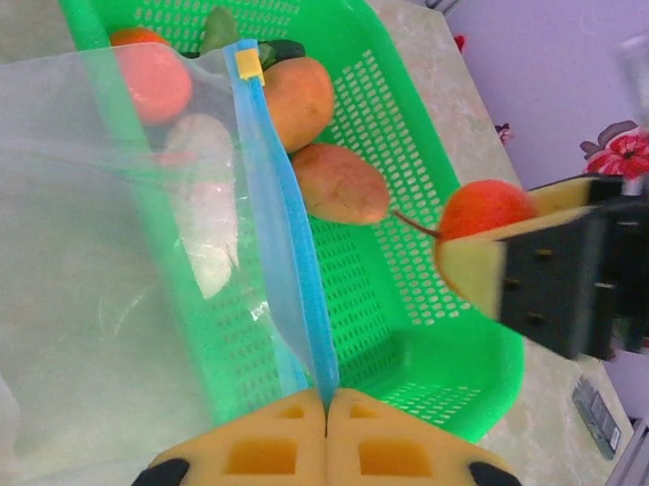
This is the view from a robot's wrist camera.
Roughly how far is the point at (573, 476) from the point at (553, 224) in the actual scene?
I get 48.2cm.

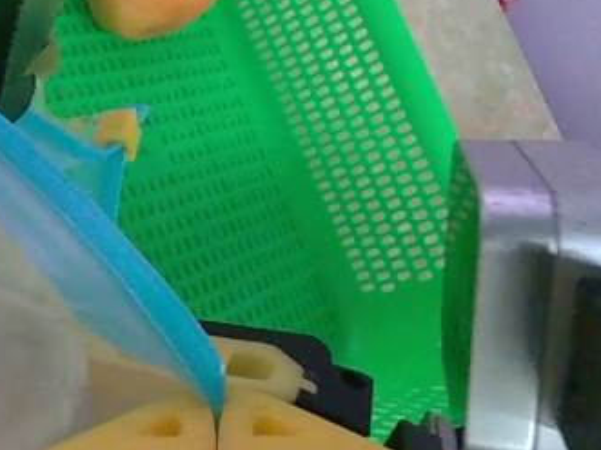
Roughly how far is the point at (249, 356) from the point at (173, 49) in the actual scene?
I get 28.7cm.

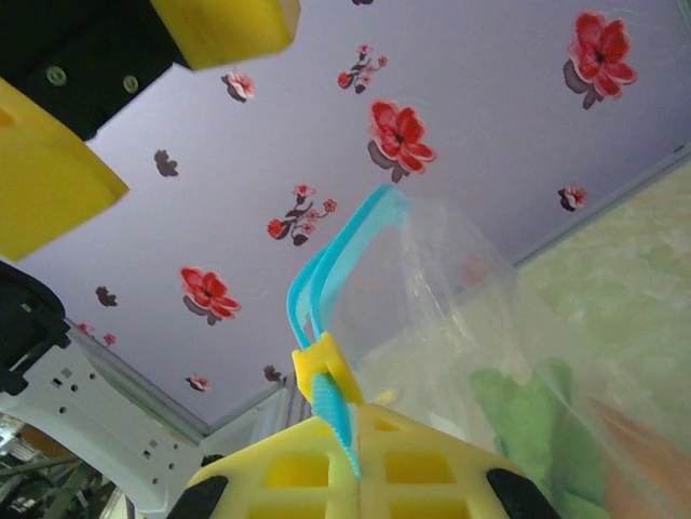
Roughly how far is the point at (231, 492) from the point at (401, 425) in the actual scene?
I get 3.3cm.

